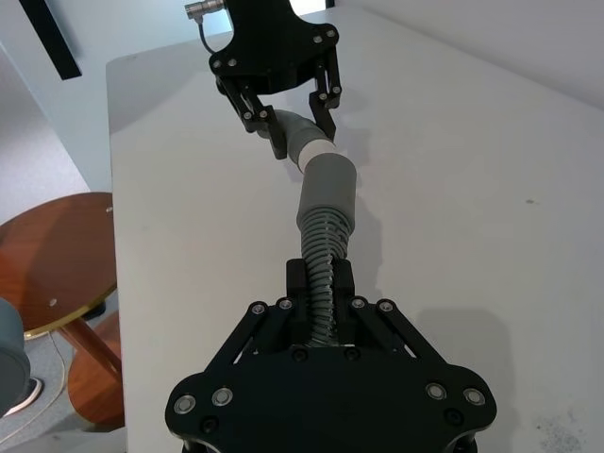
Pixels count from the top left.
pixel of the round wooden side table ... (46, 260)
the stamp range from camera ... stamp not found
